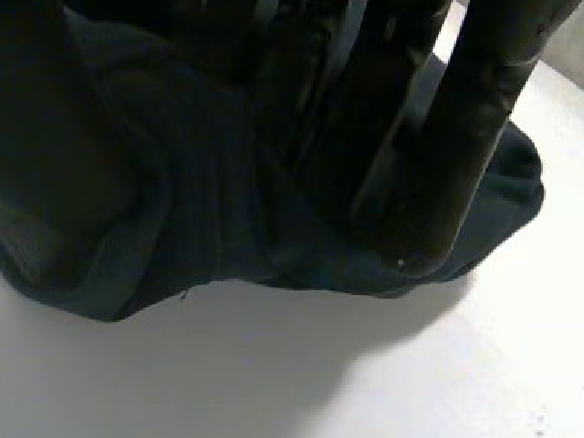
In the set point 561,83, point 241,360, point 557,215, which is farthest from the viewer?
point 561,83

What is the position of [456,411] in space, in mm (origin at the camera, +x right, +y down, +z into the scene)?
(41, 48, 152)

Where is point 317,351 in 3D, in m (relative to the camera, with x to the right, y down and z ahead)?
(0.006, 0.032, 0.143)

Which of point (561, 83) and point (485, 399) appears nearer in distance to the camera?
point (485, 399)

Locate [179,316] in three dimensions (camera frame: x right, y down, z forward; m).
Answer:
(-0.025, 0.021, 0.129)

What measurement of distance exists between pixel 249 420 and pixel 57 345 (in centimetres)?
4.0

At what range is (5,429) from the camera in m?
0.093

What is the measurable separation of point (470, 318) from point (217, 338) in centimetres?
9.3

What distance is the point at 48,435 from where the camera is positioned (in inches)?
3.76

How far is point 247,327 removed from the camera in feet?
0.449

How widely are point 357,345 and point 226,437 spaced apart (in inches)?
1.97

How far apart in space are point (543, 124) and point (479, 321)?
289 mm

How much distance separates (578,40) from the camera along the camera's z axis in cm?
64.7

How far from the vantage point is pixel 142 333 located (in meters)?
0.121

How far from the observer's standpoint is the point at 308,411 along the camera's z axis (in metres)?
0.127

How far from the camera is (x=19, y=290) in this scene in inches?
4.48

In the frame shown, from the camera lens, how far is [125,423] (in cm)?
10.4

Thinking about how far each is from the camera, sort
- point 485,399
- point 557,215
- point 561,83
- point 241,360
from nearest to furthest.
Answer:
point 241,360 → point 485,399 → point 557,215 → point 561,83

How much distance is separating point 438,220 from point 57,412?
0.268 feet

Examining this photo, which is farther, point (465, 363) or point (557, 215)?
point (557, 215)

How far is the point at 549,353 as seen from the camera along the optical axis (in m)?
0.198
